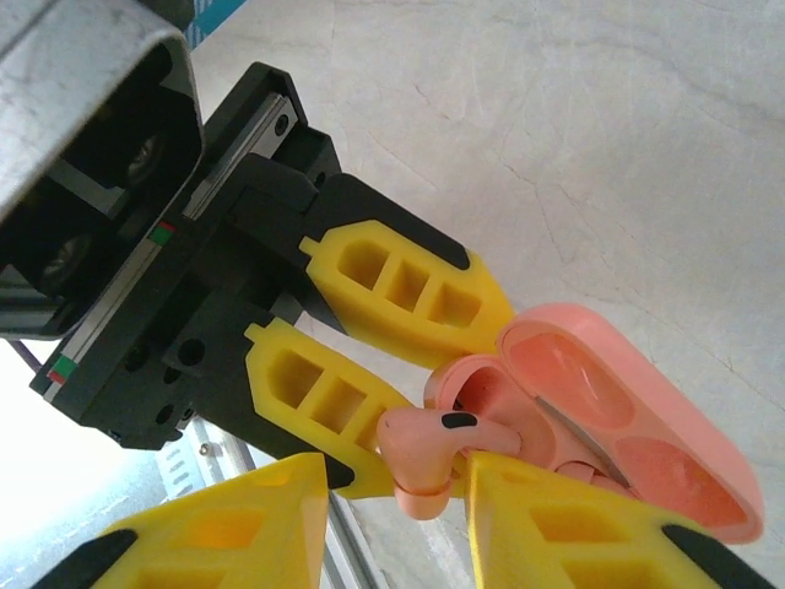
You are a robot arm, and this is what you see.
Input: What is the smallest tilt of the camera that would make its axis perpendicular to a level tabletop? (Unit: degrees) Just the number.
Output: 25
